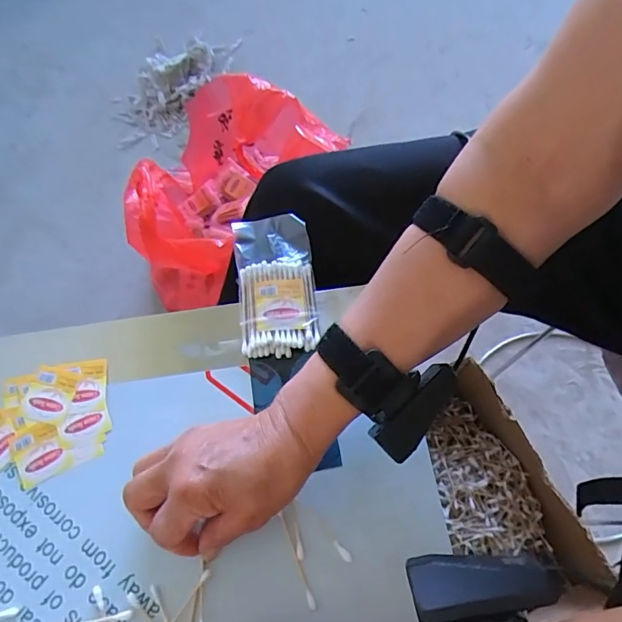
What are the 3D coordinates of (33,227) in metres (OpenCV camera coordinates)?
(-0.607, -0.182, 1.019)

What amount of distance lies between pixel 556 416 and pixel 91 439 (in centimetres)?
74.7

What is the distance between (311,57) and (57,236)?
70.7 centimetres

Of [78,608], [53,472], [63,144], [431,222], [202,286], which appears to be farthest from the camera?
[63,144]

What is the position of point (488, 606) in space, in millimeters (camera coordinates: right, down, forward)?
(91, 151, 232)

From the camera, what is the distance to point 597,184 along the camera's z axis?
24.4 centimetres

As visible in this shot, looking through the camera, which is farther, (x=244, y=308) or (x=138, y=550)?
(x=244, y=308)

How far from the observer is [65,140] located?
1.127m

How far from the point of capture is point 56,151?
1.116m

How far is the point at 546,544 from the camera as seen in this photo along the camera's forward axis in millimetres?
648

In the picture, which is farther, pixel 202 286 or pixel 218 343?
pixel 202 286

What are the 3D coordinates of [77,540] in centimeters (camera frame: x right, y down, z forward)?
(-16.7, 16.4, 32.3)

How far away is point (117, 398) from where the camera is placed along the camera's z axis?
36.6 cm

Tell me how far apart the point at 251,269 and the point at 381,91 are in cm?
85.1

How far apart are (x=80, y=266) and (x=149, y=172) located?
17.26 inches

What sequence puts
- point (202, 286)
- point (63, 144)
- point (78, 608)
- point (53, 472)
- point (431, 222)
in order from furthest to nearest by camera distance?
1. point (63, 144)
2. point (202, 286)
3. point (53, 472)
4. point (78, 608)
5. point (431, 222)

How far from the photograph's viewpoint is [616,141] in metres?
0.223

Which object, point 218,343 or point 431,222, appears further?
point 218,343

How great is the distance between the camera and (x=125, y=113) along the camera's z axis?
1143 mm

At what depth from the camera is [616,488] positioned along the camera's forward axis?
0.346m

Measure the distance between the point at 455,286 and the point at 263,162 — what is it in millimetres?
756

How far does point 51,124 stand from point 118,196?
28.9 centimetres

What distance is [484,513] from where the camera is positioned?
0.647 metres
